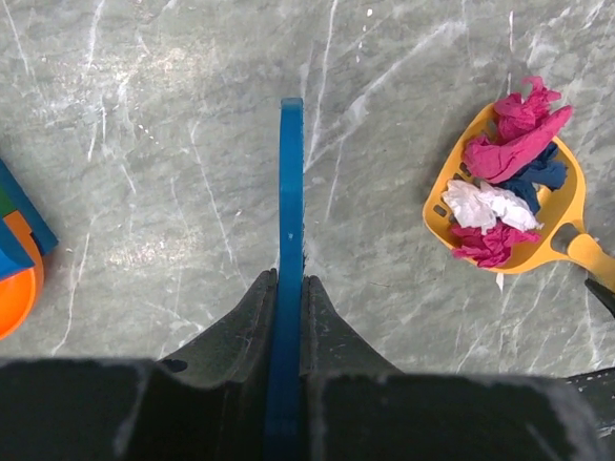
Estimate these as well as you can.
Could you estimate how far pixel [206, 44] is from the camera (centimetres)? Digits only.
28.0
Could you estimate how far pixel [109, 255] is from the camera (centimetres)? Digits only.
31.0
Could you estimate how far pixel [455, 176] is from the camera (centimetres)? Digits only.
31.7
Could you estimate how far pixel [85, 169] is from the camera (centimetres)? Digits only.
29.0
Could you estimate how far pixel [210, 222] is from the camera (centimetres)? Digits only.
31.5
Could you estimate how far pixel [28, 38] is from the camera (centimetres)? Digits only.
26.3
